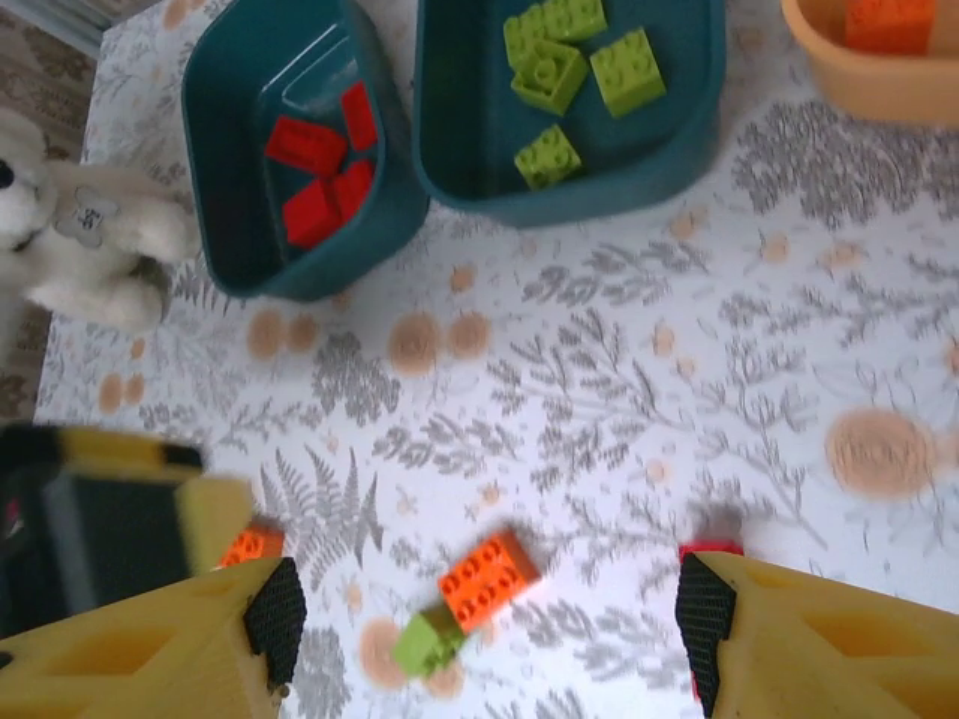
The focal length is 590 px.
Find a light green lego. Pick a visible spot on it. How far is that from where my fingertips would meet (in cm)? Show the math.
Where the fingertips would meet: pixel (491, 581), depth ~ 9.3 cm
Light green lego: pixel (624, 66), depth ~ 31.8 cm
Forward = object depth - fingertip depth = 31.8 - 9.3 = 22.5 cm
Right of the fingertips ~ 7.5 cm
Down from the fingertips ~ -19.6 cm
Distance = sqrt(forward**2 + right**2 + down**2) = sqrt(22.5**2 + 7.5**2 + (-19.6)**2) = 30.8 cm
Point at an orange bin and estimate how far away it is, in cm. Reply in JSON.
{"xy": [890, 89], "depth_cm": 23.1}
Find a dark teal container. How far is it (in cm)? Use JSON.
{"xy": [271, 59], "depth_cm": 47.9}
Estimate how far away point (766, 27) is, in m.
0.305
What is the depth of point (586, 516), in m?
0.311
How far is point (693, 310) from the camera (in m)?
0.301
